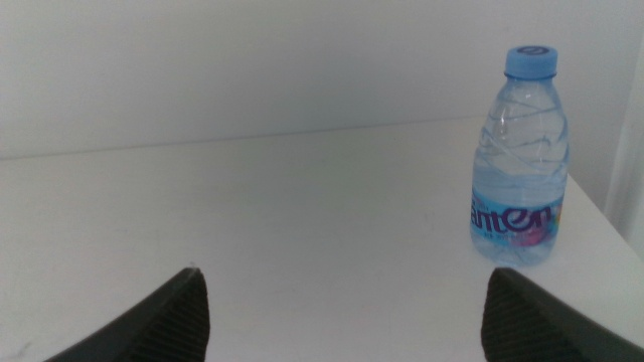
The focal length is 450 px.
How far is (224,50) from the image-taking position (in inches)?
23.19

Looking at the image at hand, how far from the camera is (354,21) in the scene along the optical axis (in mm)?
563

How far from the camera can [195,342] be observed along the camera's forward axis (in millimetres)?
108

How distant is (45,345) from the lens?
13.03 inches

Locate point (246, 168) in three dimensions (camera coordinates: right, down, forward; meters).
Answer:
(-0.092, -0.014, 0.548)

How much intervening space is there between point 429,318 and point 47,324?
0.942 ft

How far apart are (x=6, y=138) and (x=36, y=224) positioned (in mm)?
277

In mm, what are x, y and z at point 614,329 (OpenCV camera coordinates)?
(190, 97, 296)

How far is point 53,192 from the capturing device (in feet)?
1.73

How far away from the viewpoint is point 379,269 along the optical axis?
1.216 feet

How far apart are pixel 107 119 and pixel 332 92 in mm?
322

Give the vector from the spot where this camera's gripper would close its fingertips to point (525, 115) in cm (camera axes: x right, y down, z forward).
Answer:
(12.7, -7.4, 18.1)

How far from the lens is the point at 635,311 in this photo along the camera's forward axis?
30.7cm

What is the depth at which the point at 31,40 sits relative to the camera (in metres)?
0.59

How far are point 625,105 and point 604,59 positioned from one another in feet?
0.24

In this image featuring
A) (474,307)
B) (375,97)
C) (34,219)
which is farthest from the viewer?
(375,97)

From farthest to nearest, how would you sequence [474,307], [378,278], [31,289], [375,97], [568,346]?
[375,97] → [31,289] → [378,278] → [474,307] → [568,346]

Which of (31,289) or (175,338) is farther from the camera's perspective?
(31,289)

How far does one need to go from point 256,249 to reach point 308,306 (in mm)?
87

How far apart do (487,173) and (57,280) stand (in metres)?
0.36

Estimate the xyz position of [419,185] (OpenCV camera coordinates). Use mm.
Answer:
(102, 6, 481)

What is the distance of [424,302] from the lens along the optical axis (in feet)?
1.10

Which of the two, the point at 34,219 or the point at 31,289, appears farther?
the point at 34,219

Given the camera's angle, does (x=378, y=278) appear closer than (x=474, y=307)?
No

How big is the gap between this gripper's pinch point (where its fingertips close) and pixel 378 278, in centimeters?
25.1

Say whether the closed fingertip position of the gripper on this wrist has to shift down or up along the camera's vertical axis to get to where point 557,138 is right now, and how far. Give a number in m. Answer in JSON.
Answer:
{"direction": "up", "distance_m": 0.059}

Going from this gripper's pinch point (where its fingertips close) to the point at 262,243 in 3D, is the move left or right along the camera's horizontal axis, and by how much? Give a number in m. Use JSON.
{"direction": "left", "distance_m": 0.061}
